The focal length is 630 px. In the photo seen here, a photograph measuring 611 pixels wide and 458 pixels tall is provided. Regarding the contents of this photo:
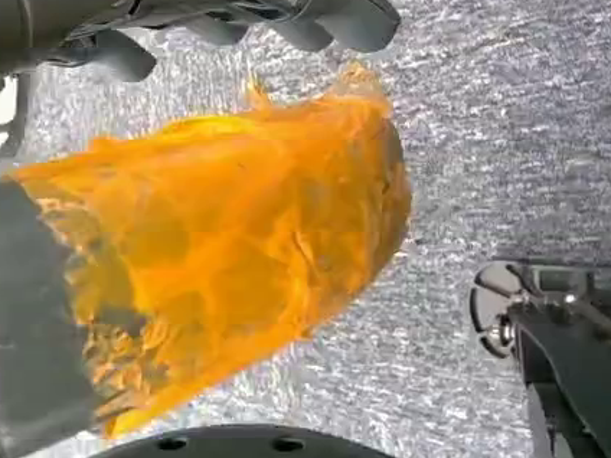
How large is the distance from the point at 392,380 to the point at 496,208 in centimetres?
20.8

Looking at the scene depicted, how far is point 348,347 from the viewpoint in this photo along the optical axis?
0.682 meters

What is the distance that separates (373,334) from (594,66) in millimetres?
318

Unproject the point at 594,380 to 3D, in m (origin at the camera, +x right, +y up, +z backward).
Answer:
(0.133, -0.070, -0.316)

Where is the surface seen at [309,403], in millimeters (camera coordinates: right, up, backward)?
(1, -196, -723)

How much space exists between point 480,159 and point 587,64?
0.361 feet

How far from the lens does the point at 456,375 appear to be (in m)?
0.613

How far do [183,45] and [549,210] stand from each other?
0.449 meters

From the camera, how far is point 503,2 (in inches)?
21.01

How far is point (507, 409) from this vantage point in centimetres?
59.0

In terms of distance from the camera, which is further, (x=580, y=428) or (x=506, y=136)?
(x=506, y=136)

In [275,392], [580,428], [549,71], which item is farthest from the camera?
[275,392]

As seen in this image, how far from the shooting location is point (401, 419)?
25.86 inches

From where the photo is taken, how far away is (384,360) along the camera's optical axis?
2.156 ft

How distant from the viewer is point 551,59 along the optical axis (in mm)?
519

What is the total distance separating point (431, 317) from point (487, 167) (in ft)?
0.500

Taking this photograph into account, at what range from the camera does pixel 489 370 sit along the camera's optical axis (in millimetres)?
592

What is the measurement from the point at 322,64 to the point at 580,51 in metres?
0.232

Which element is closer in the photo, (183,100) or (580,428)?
(580,428)

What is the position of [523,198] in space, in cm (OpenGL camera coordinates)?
(17.8, 2.7, -54.8)

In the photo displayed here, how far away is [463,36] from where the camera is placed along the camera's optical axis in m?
0.557

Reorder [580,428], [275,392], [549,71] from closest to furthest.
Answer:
1. [580,428]
2. [549,71]
3. [275,392]
